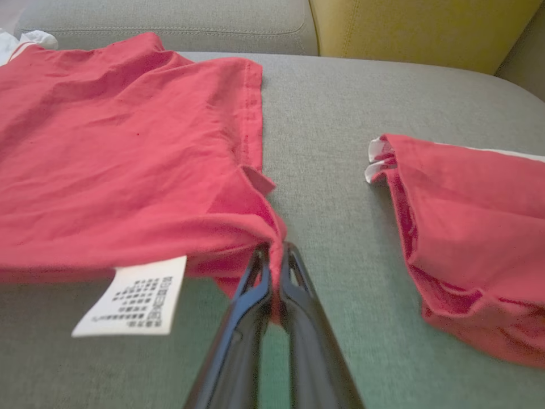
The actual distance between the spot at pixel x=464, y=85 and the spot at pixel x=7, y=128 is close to 45.8 cm.
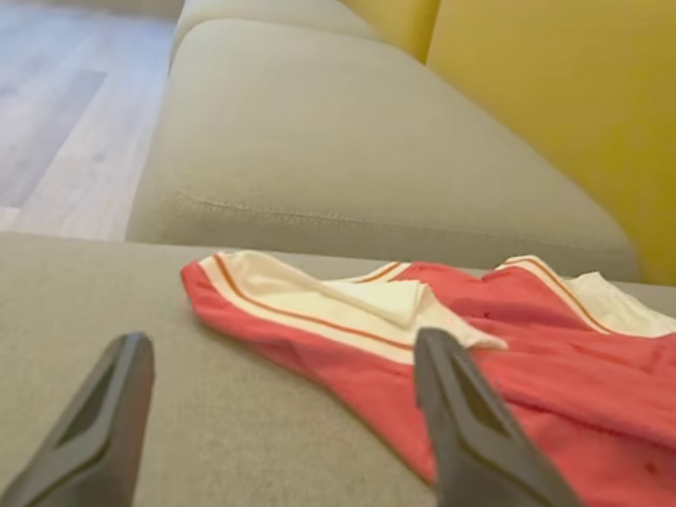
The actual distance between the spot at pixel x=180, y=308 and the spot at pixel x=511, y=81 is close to 100.7 cm.
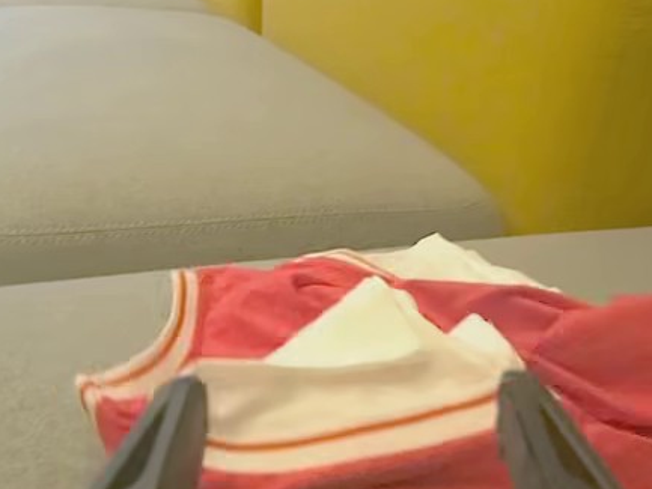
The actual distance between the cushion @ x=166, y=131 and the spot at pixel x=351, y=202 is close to 20.7 cm.
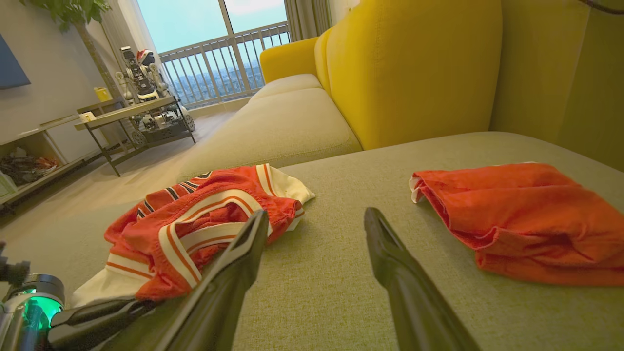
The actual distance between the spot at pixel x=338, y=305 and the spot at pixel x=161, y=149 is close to 275.8 cm.
